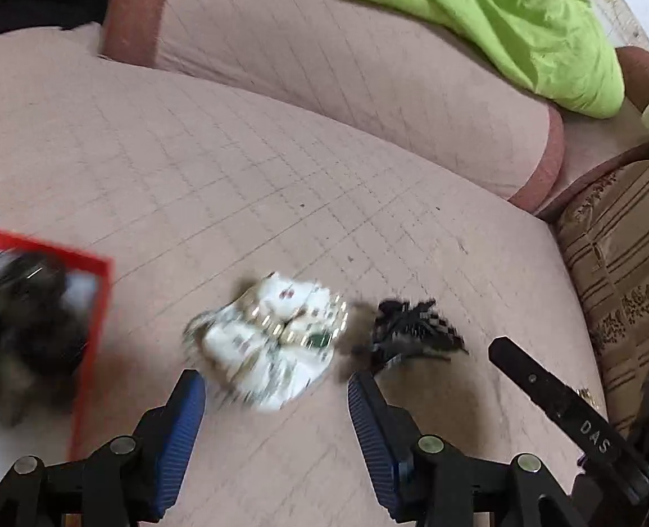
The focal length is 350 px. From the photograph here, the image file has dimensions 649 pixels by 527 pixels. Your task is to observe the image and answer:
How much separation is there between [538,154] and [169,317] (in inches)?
24.20

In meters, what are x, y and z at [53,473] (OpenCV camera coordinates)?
(-0.064, 0.051, 0.052)

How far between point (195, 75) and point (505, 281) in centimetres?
47.3

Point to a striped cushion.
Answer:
(645, 272)

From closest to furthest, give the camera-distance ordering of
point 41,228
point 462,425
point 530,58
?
point 41,228, point 462,425, point 530,58

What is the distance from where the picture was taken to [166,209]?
0.778 ft

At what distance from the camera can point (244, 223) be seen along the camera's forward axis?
26.2cm

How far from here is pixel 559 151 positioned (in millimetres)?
529

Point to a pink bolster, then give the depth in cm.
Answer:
[336, 70], 39.7 cm

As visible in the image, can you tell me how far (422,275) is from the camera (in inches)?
12.80

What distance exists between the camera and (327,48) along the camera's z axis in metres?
0.376

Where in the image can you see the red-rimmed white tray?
[94, 339]

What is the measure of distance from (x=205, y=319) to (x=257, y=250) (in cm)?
7.1

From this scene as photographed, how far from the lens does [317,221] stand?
0.299 m

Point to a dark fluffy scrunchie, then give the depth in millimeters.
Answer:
[10,328], 109 millimeters

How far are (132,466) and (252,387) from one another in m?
0.125

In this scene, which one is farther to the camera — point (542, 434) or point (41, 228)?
point (542, 434)

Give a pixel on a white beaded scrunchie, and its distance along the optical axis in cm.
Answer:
[274, 339], 20.4 cm

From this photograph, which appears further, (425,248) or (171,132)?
(425,248)

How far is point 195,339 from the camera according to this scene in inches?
7.81

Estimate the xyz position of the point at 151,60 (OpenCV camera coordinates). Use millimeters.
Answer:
(-211, -268, 350)

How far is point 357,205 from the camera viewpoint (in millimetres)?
335
